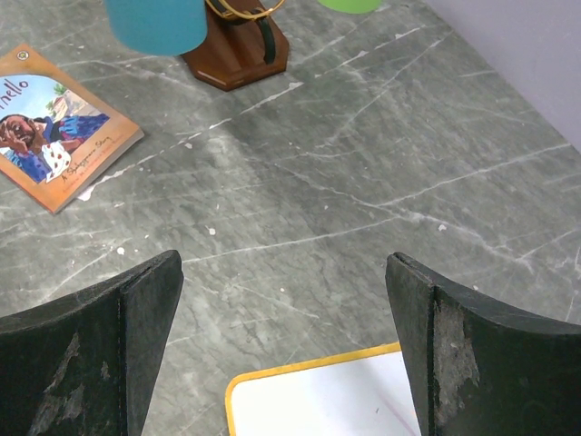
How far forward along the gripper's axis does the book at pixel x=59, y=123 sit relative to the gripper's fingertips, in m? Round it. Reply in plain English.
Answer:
The forward offset of the book at pixel x=59, y=123 from the gripper's fingertips along the approach axis is 0.25 m.
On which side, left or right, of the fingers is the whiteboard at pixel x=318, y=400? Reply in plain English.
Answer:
With respect to the fingers, the whiteboard at pixel x=318, y=400 is located on the right.
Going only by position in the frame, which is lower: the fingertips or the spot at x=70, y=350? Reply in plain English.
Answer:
The spot at x=70, y=350 is lower in the frame.
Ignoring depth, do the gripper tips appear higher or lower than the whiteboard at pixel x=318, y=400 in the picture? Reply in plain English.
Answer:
In the picture, the gripper tips appear higher than the whiteboard at pixel x=318, y=400.
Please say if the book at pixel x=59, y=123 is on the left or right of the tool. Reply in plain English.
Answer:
With respect to the fingers, the book at pixel x=59, y=123 is located on the left.
